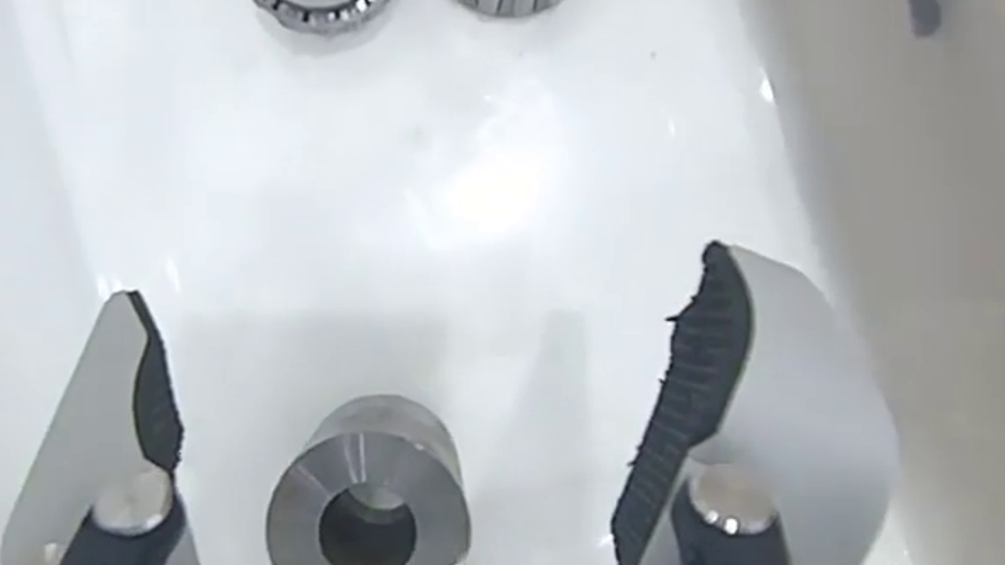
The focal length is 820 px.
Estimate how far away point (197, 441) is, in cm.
19.7
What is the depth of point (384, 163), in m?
0.194
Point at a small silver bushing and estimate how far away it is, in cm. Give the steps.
Location: (367, 519)
Opposite edges: (267, 536), (463, 496)
Size in pixels = sqrt((463 - 267)^2 + (536 - 496)^2) = 200 px
True size ≈ 3.6 cm
Depth = focal length * true size / size in pixels = 820 * 3.6 / 200 = 14.8 cm
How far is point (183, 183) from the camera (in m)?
0.197
